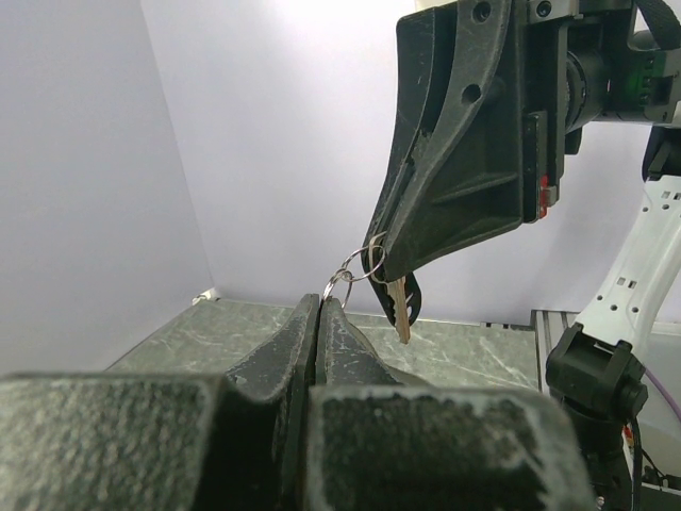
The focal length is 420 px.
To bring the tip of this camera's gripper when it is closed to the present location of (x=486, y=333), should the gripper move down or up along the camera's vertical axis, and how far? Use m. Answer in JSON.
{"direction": "down", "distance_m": 0.110}

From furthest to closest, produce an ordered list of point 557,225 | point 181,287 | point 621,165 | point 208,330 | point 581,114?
point 181,287 > point 208,330 > point 557,225 > point 621,165 > point 581,114

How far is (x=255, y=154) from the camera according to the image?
82.1cm

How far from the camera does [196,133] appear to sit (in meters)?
0.849

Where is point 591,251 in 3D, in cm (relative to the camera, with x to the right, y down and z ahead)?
(41.1, -1.1, 67.5)

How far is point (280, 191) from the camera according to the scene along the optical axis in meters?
0.835

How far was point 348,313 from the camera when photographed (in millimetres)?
839

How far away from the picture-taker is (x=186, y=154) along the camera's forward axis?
0.879m

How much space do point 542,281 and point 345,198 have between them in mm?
382

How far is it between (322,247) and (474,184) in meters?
0.683

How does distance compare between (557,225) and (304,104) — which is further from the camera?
(304,104)

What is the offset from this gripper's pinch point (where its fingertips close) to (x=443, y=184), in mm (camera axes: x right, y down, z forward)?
(42, -49, 23)

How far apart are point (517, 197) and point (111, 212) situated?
2.452 ft

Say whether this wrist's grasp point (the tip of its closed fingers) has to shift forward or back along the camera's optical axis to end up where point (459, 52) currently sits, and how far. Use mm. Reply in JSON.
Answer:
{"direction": "forward", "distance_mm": 22}

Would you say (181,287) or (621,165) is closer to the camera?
(621,165)

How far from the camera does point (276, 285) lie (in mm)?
944

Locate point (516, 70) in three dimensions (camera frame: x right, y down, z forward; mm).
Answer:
(72, -77, 169)

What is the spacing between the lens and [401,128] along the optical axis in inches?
7.37

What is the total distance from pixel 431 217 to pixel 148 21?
2.783 feet

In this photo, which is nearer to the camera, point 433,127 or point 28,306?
point 433,127

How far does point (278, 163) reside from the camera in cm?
81.1

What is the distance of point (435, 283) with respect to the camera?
79.9cm

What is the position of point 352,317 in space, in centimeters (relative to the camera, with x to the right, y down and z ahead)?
(2.6, 11.5, 81.4)

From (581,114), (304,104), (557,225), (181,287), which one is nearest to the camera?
(581,114)

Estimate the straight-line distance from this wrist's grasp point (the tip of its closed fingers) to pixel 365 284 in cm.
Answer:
70.5

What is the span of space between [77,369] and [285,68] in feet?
2.082

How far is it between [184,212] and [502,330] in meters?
0.691
